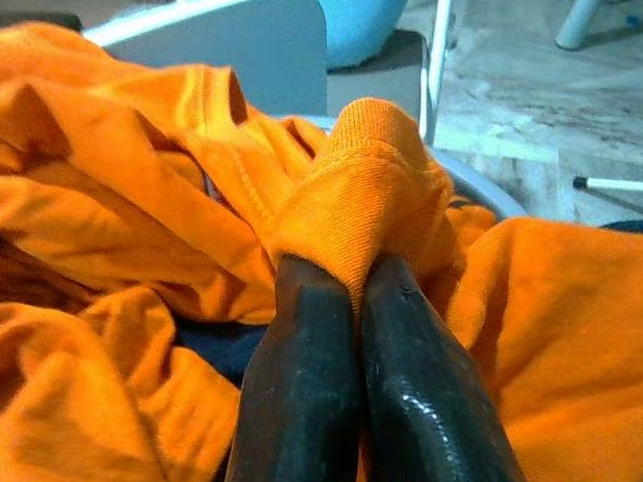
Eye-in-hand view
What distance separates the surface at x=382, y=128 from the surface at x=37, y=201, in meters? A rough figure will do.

about 0.10 meters

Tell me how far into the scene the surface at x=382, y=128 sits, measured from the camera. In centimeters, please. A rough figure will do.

about 9 centimeters

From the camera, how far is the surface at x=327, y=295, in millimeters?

about 72 millimeters

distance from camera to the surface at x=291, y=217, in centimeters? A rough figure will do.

about 9 centimeters

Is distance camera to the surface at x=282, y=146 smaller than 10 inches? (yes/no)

yes

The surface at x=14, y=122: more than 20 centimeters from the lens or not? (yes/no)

no

